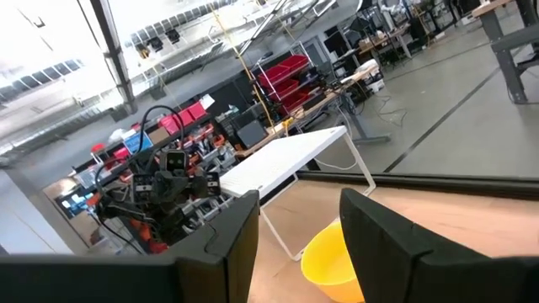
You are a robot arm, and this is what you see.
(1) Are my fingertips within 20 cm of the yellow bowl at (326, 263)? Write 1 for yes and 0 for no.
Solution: 0
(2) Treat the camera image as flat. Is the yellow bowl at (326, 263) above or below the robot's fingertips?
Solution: below
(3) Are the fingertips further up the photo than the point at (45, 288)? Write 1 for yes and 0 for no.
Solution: 1
